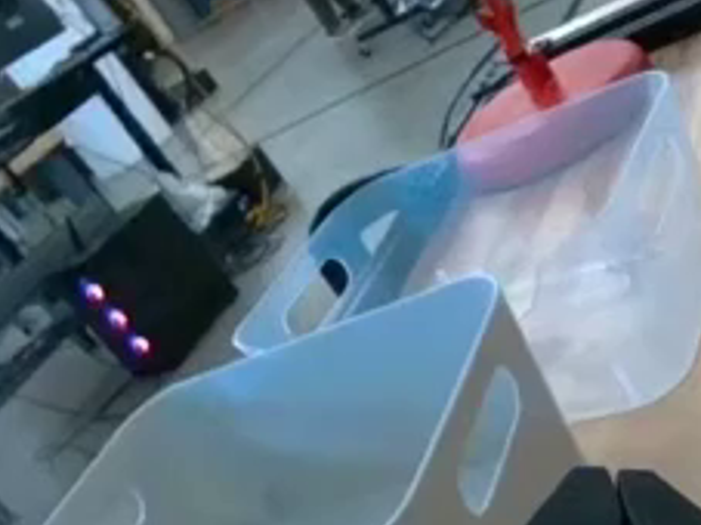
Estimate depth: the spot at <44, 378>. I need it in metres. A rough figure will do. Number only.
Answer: 4.4
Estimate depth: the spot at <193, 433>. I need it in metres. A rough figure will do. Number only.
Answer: 0.4
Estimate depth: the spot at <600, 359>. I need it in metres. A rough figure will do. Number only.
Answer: 0.4
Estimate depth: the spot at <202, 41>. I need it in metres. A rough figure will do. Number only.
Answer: 5.8
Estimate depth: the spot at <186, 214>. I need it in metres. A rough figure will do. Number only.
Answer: 4.5
